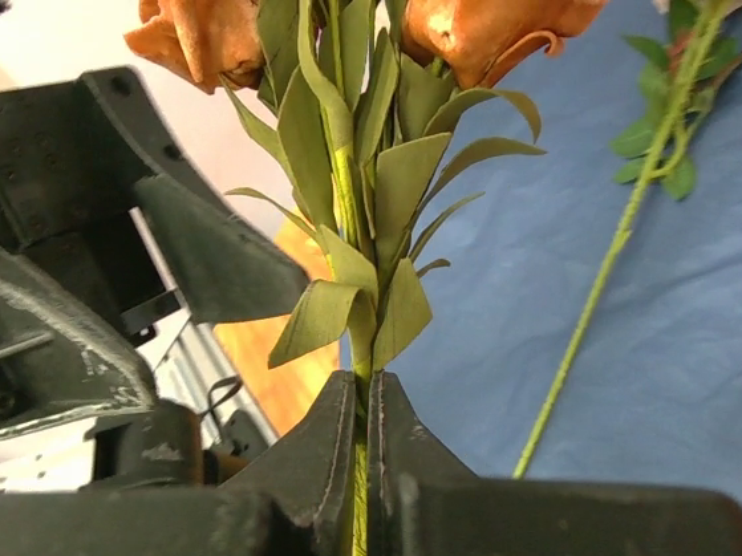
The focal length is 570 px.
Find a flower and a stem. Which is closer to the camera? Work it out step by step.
Flower: at (194, 36), depth ≈ 12.7 cm
Stem: at (706, 29), depth ≈ 34.4 cm
Compare the depths: 12.7 < 34.4
Closer: flower
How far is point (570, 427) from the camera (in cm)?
33.4
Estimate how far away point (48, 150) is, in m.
0.197
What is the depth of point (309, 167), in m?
0.130
